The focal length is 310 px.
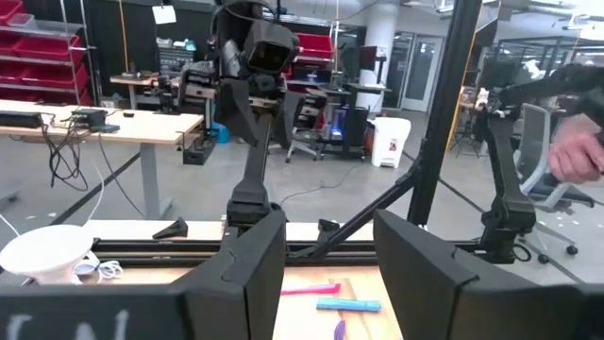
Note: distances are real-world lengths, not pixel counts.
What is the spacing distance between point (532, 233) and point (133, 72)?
4742 mm

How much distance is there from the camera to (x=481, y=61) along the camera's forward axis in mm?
4522

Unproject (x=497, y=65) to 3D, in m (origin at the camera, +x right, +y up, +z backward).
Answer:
(2.880, 1.592, -4.506)

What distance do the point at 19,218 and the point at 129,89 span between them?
199.4 cm

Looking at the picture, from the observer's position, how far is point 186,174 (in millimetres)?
3151

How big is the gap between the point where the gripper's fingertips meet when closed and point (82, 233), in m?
0.455

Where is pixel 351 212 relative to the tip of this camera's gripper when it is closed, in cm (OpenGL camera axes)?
(41.9, -33.9, -267.8)

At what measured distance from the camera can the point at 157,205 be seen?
87.74 inches

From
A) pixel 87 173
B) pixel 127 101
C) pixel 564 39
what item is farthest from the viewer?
pixel 564 39

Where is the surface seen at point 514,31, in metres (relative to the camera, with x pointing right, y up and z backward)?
(3.050, 2.043, -4.381)

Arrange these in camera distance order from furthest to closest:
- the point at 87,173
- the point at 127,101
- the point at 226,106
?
1. the point at 127,101
2. the point at 87,173
3. the point at 226,106

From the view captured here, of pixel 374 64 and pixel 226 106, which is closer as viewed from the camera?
pixel 226 106

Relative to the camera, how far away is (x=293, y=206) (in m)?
2.785

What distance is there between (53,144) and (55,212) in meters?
0.893

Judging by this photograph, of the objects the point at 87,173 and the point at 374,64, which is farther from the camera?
the point at 374,64

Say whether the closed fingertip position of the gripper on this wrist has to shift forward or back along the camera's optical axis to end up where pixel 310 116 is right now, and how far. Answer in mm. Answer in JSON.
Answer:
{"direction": "forward", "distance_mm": 307}

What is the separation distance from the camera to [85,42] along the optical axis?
3.675 meters

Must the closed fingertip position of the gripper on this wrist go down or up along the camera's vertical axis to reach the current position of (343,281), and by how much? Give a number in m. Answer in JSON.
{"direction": "down", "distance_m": 0.206}

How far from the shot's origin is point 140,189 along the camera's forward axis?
2.702m

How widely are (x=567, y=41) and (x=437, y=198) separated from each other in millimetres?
3484

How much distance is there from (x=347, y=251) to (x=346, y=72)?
4108mm

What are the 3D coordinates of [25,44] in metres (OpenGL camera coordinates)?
(-3.208, 1.470, -3.489)

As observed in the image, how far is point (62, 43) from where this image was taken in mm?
3555

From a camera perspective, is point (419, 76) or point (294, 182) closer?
point (294, 182)

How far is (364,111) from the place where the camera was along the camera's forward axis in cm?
402.4

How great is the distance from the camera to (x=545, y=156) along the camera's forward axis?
206.4cm

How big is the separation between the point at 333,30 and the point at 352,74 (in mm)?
791
